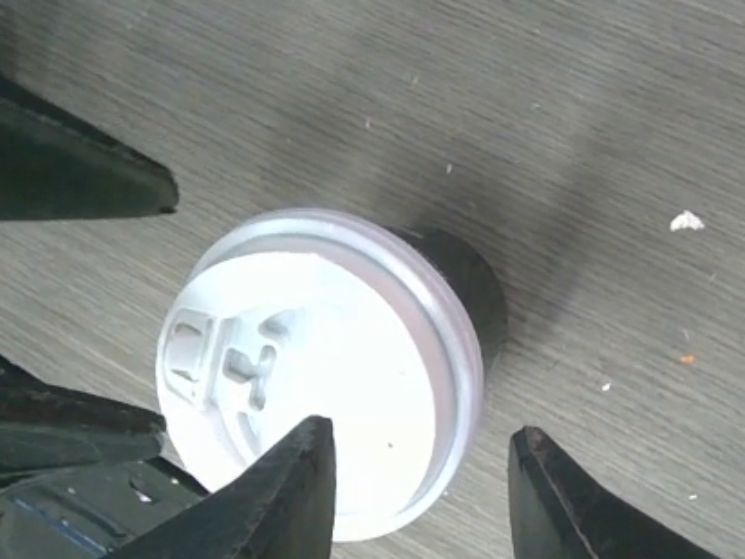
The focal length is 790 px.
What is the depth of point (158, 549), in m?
0.085
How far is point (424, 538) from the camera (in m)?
0.319
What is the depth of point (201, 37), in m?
0.298
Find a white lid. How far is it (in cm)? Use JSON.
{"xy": [319, 324], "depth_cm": 19.3}
